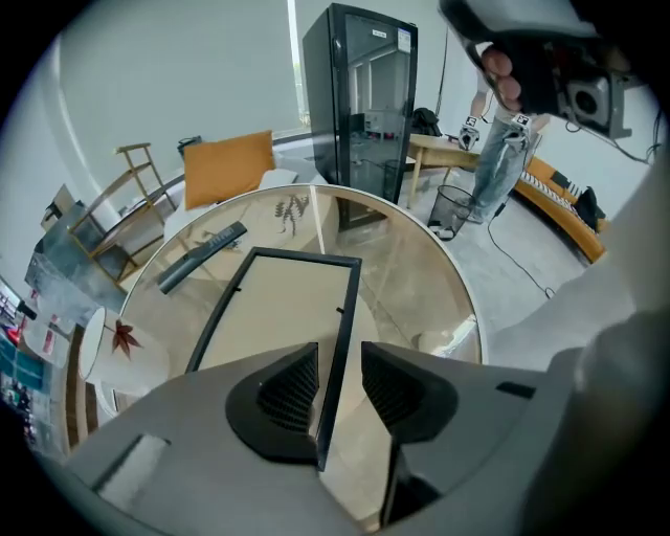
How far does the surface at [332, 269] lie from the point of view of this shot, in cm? About 18cm.
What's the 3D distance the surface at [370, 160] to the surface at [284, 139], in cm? About 91cm.
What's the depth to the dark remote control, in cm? About 21cm.
